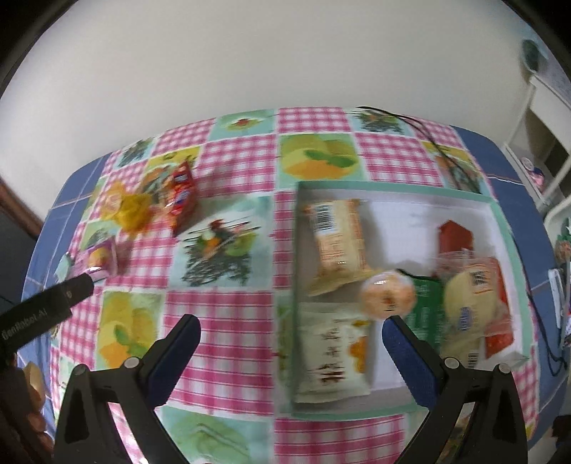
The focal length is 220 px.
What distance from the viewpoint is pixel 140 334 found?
199 mm

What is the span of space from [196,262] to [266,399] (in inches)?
6.42

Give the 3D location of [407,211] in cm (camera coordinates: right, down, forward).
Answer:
(14.5, -4.9, 23.9)

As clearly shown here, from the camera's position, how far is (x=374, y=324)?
188mm

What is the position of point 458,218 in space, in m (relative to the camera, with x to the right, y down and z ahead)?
(0.229, -0.045, 0.230)

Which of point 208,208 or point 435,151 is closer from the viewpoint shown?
point 208,208

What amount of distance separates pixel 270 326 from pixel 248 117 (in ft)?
1.17

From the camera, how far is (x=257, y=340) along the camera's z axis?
194mm

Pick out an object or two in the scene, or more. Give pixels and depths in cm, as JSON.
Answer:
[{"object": "shallow white cardboard box", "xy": [392, 189], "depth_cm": 23.4}, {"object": "desk", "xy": [217, 321], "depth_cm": 20.4}]

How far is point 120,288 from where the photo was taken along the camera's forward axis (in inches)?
8.89

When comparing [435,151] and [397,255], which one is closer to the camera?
[397,255]

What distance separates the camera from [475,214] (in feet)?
0.75

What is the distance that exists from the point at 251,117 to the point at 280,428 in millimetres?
457

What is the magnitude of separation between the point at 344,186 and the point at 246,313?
17.4 centimetres

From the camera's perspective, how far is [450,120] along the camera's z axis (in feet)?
1.11

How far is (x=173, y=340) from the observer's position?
0.08 meters

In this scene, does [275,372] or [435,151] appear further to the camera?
[435,151]

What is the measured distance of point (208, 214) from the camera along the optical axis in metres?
0.26
